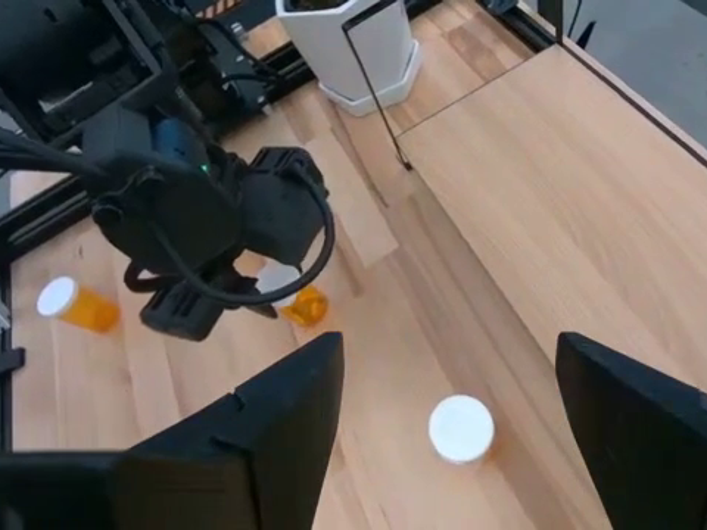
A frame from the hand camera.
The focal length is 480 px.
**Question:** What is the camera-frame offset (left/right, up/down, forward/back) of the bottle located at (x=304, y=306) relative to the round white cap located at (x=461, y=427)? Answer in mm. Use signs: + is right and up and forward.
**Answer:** [-135, 72, 127]

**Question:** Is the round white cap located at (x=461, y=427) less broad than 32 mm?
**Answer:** no

